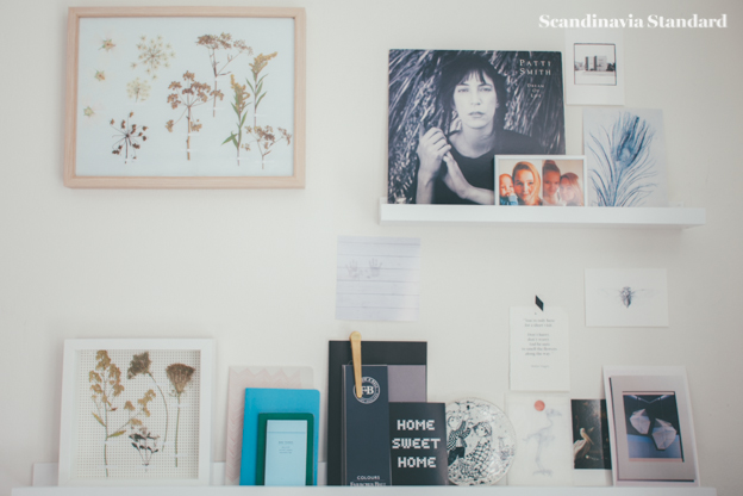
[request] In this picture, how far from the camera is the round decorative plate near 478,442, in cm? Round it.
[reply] 95 cm
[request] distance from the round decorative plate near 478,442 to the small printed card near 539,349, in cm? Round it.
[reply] 20 cm
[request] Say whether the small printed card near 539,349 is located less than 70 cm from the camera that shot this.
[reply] no
